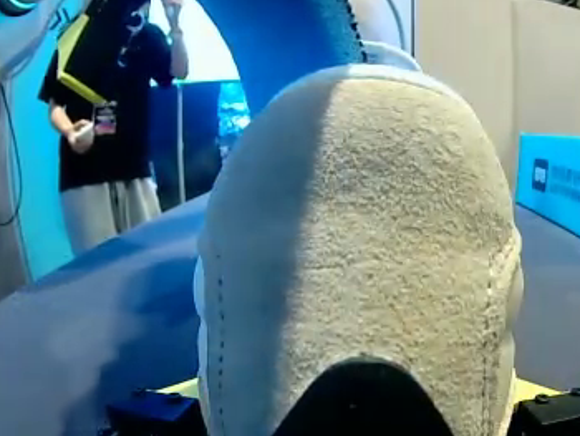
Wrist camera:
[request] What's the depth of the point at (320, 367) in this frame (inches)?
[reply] 2.6 in
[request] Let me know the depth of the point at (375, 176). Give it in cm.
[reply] 7.5 cm
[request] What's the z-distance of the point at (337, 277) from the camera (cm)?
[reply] 7.2 cm
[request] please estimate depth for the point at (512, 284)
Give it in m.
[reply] 0.072 m
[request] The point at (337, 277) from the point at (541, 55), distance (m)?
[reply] 2.237 m
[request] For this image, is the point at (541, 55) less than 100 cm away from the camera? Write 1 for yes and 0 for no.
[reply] 0
